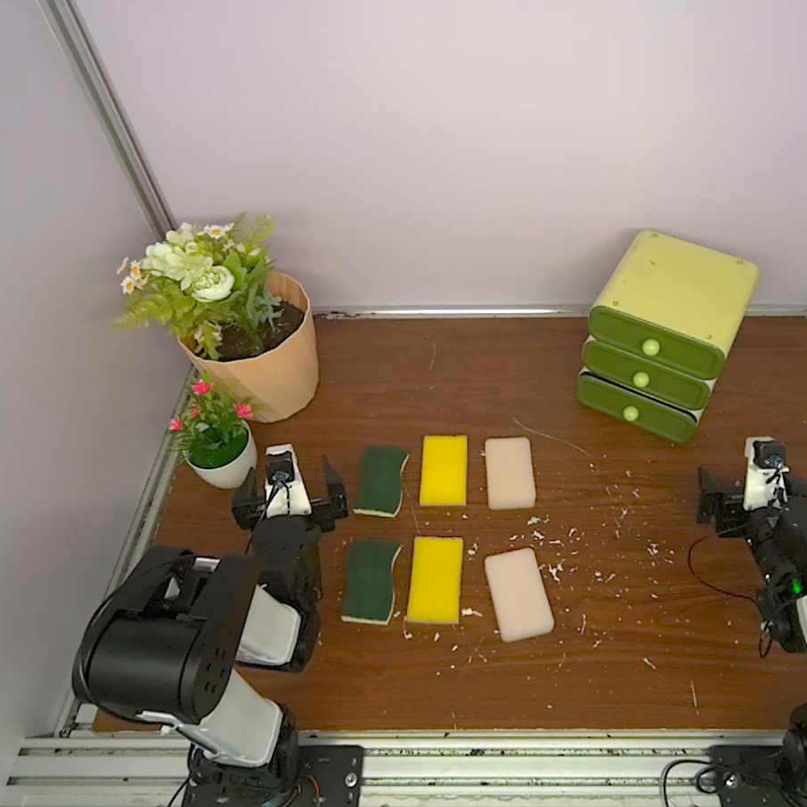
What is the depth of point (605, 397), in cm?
103.3
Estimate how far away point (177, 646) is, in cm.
46.2
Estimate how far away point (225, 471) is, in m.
0.946
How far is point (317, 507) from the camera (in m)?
0.817
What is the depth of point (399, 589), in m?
0.899
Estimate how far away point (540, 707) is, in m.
0.801
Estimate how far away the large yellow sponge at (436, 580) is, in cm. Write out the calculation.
Real size ≈ 11.5 cm
Opposite edges: (436, 536), (436, 623)
Apparent size = 623 − 536 = 87 px
Focal length ≈ 650 px
Distance from the camera = focal length × real size ÷ apparent size = 650 × 11.5 ÷ 87 = 85.9 cm
